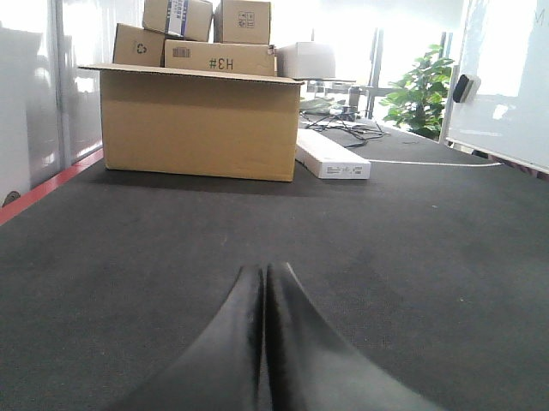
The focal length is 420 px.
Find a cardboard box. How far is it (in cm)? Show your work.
Position in the image: (172, 120)
Opposite edges: (102, 115), (296, 129)
Apparent size = sqrt((296 - 102)^2 + (129 - 115)^2) = 195 px
Actual size ≈ 43.5 cm
Distance = focal length * actual size / apparent size = 420 * 43.5 / 195 = 93.7 cm
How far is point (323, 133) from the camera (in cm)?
190.3
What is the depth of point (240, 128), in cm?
96.1
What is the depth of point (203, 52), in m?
0.951
